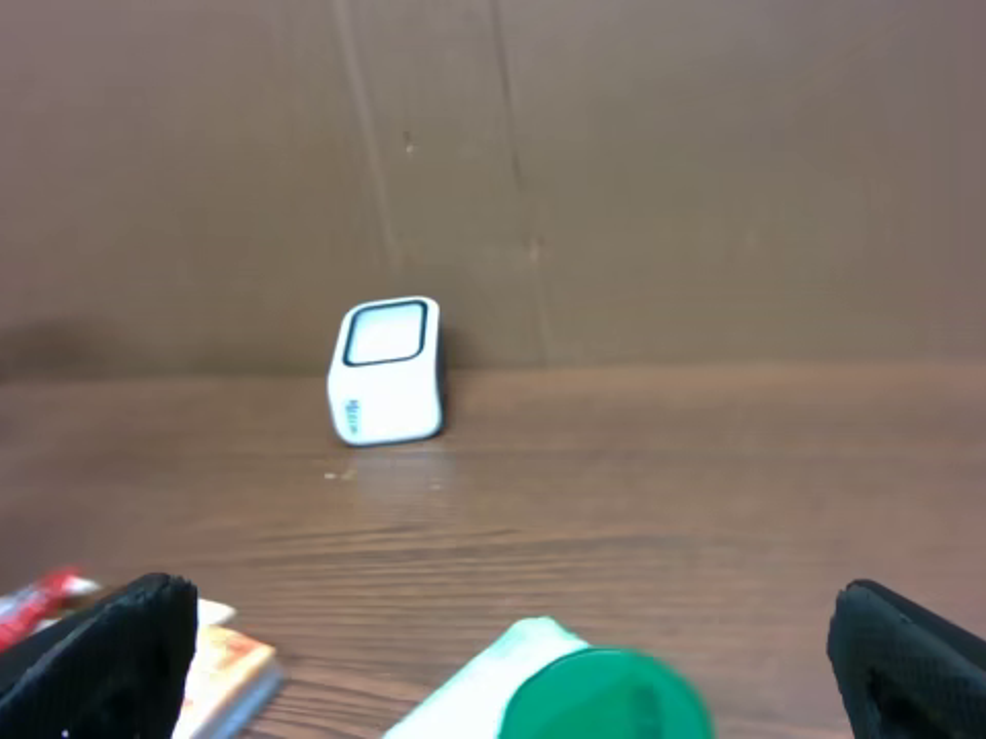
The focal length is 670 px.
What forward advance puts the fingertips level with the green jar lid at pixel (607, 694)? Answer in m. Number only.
0.08
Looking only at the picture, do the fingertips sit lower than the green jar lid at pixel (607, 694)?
no
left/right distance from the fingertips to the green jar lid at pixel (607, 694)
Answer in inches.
1 to the right
